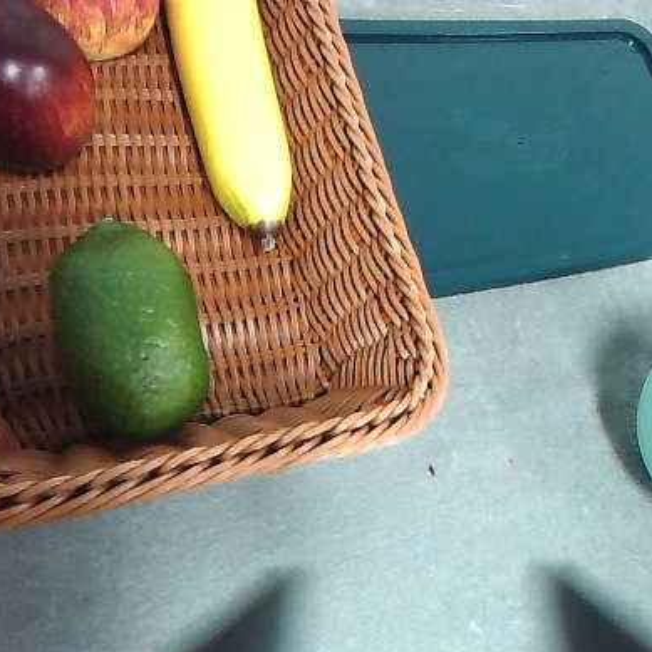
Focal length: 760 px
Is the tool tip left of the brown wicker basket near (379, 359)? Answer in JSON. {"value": false}
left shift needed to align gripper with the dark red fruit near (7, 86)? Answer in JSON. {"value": true}
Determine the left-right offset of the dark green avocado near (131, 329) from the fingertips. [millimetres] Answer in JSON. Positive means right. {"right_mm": -105}
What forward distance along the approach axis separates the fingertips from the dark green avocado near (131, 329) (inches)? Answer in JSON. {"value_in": 6.2}
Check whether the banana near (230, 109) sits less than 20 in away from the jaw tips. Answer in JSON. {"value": true}
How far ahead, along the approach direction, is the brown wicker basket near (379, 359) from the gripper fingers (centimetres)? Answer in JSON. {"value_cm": 19.9}
